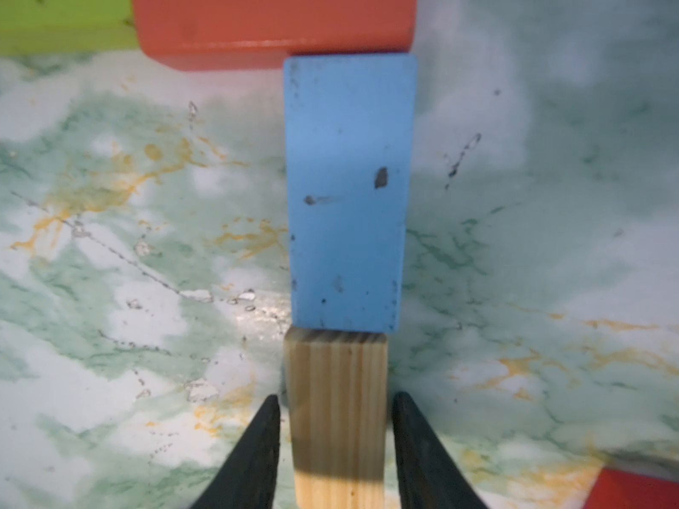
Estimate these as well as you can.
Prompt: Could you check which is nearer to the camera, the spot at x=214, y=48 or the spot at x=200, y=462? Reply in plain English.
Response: The spot at x=214, y=48, I think.

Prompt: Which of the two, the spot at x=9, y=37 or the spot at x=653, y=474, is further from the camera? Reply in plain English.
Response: The spot at x=653, y=474 is further.

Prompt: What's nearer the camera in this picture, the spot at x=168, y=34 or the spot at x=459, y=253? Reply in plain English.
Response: The nearer one is the spot at x=168, y=34.

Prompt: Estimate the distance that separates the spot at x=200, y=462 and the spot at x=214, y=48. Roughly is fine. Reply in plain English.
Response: 13 cm or so.

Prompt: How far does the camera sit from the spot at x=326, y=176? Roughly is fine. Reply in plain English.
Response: The camera is 7 cm from the spot at x=326, y=176.

